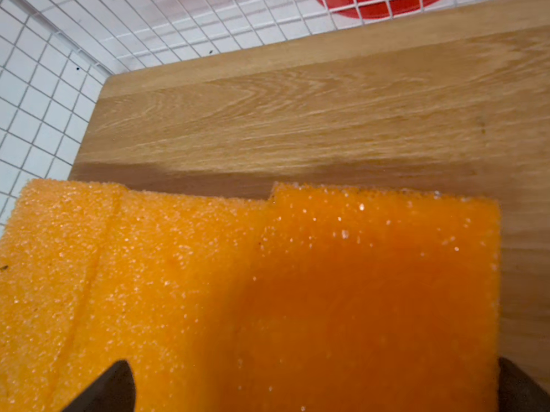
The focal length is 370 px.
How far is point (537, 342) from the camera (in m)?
0.099
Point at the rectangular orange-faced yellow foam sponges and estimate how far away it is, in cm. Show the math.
Pixel: (369, 297)
Edge pixels: (234, 341), (496, 356)
Apparent size = sqrt((496 - 234)^2 + (356 - 341)^2) = 262 px
True size ≈ 6.9 cm
Distance = focal length * true size / apparent size = 370 * 6.9 / 262 = 9.7 cm
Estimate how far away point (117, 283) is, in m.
0.136
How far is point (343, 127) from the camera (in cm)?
14.9
